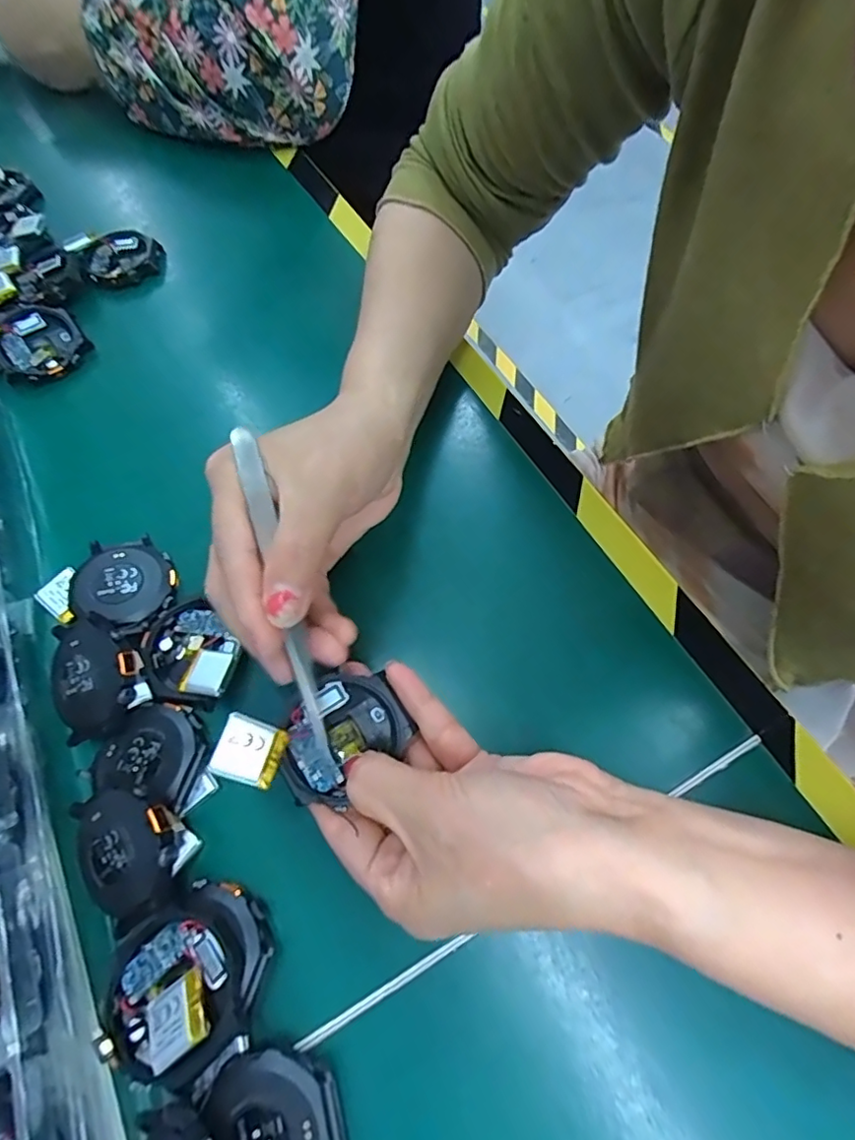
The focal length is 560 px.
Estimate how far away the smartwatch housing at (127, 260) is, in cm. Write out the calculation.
Edge pixels: (79, 260), (165, 260)
Actual size across the line of sight ≈ 6.1 cm
Apparent size = 165 - 79 = 86 px
Distance = focal length · actual size / apparent size = 560 · 6.1 / 86 = 39.7 cm
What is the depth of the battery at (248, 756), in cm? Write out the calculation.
Edge pixels: (261, 721), (236, 782)
Actual size across the line of sight ≈ 2.4 cm
Apparent size = √((261 - 236)² + (782 - 721)²) = 66 px
Distance = focal length · actual size / apparent size = 560 · 2.4 / 66 = 20.4 cm
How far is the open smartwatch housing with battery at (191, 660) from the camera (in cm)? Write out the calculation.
Edge pixels: (197, 598), (197, 707)
Actual size across the line of sight ≈ 5.2 cm
Apparent size = 707 - 598 = 109 px
Distance = focal length · actual size / apparent size = 560 · 5.2 / 109 = 26.7 cm
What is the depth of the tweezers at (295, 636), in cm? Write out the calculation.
Edge pixels: (240, 427), (325, 758)
Actual size across the line of sight ≈ 13.2 cm
Apparent size = √((325 - 240)² + (758 - 427)²) = 342 px
Distance = focal length · actual size / apparent size = 560 · 13.2 / 342 = 21.6 cm
